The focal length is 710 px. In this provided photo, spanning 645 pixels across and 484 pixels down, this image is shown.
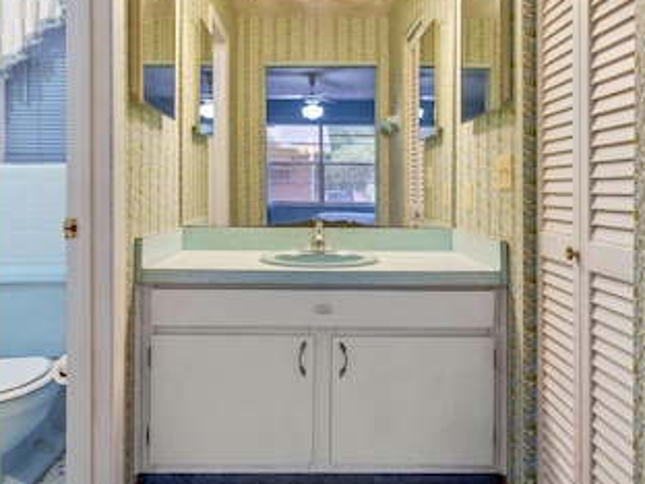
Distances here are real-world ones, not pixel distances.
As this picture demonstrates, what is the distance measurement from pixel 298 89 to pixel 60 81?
45.4 inches

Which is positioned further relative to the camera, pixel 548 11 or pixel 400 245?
pixel 400 245

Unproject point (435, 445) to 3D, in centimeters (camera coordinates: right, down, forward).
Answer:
(35, 63, 226)

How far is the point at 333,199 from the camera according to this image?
2.72 m

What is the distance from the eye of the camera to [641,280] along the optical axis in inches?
52.0

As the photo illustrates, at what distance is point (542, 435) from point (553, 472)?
0.10m

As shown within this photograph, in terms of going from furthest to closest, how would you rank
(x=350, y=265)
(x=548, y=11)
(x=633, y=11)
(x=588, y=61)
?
1. (x=350, y=265)
2. (x=548, y=11)
3. (x=588, y=61)
4. (x=633, y=11)

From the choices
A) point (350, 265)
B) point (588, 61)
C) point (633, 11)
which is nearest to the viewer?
point (633, 11)

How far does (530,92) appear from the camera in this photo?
201 centimetres

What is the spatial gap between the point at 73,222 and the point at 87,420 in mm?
551

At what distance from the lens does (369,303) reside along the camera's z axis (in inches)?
87.7

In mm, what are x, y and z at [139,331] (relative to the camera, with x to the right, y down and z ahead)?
(-572, 277, 2225)

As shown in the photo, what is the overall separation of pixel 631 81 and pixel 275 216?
1559mm

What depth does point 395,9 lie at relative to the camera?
2.72 metres

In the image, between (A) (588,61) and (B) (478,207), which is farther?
(B) (478,207)

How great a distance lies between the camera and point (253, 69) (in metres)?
2.70

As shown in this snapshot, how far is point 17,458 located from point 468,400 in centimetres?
154

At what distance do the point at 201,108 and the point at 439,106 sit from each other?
2.98ft

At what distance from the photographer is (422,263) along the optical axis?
2.47 metres

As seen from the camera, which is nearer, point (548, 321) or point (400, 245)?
point (548, 321)

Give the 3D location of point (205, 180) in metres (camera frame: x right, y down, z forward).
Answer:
(-0.45, -0.24, 2.73)

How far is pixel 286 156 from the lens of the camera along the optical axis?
2.69 meters

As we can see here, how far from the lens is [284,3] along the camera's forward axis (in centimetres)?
270
